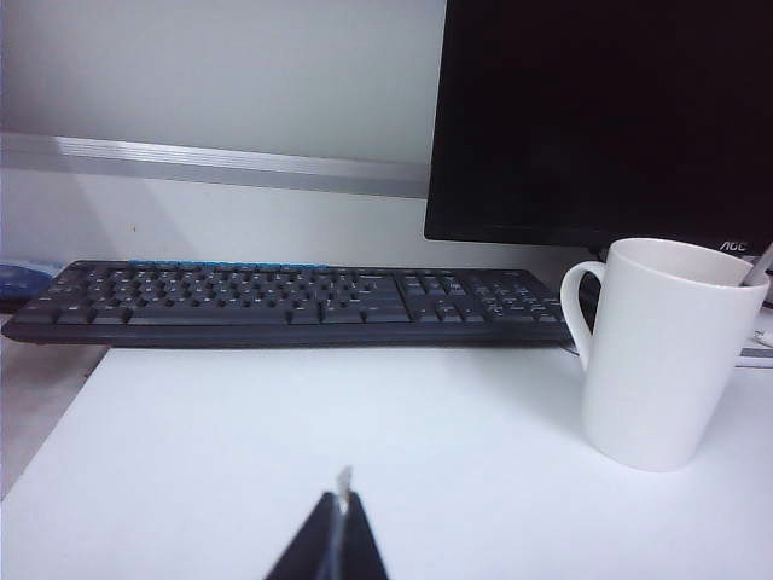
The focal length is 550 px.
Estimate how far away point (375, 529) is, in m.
0.269
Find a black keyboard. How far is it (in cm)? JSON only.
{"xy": [291, 301], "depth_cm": 44.5}
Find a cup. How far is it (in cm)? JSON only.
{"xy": [658, 358], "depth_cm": 30.2}
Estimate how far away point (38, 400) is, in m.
0.347
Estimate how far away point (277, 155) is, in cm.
59.2
